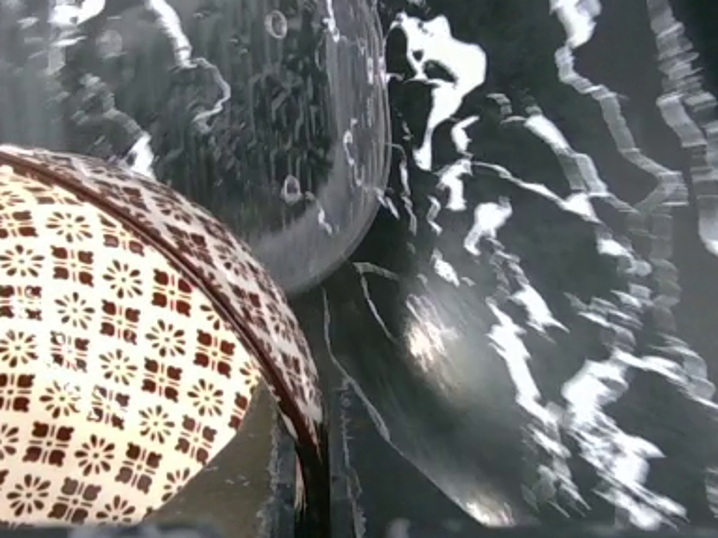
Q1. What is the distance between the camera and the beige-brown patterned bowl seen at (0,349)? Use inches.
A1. around 6.7 inches

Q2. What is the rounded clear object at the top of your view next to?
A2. It is next to the item with the brown floral print, which partly overlaps it from the lower left.

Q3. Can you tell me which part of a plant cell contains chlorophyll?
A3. Chlorophyll is found in the chloroplasts.

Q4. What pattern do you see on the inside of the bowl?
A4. It has a repeating grid of small brown flower and block-like motifs on a cream background.

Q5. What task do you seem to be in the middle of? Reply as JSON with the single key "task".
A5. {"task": "washing dishes"}

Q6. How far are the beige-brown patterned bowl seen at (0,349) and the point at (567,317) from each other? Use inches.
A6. around 8.1 inches

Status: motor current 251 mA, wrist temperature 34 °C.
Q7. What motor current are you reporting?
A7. My motor current is 251 mA.

